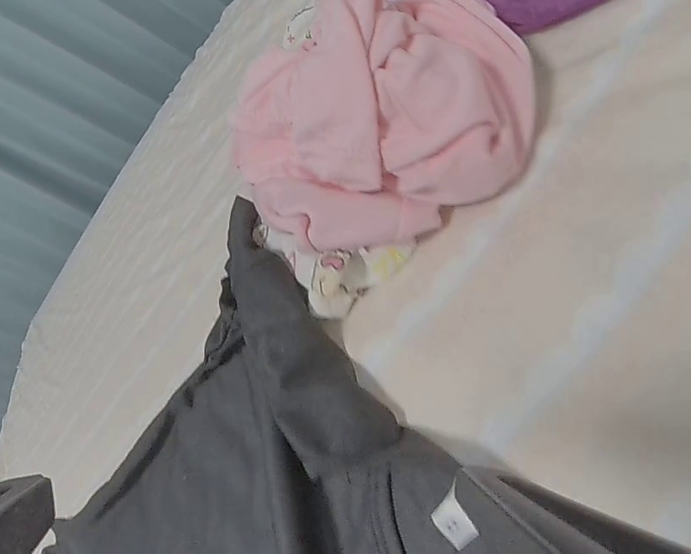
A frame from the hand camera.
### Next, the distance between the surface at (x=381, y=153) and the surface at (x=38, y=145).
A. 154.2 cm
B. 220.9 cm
A

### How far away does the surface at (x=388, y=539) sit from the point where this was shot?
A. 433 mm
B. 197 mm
B

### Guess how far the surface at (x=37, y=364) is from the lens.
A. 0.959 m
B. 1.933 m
A

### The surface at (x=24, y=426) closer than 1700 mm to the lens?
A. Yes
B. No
A

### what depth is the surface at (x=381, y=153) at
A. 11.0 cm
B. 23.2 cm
B

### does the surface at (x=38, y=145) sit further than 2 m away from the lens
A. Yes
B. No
B

